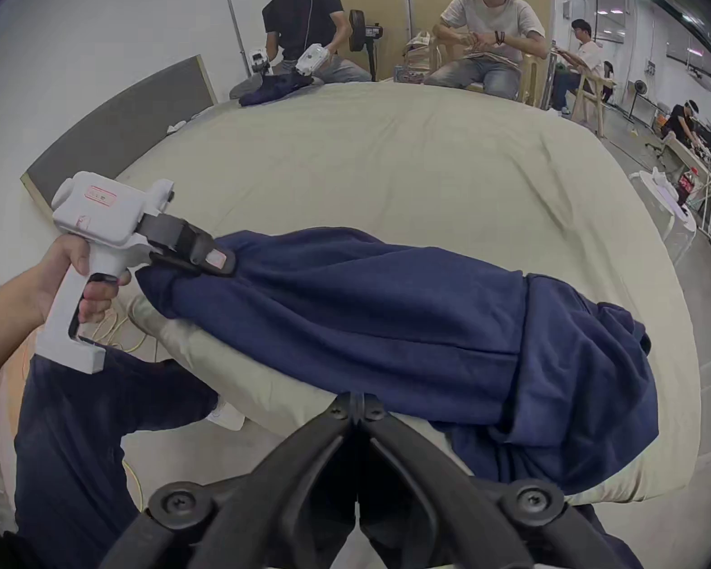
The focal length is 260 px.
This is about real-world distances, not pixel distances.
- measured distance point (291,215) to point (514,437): 37.9 cm
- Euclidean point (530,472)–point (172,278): 41.4 cm
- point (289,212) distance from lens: 37.5 cm
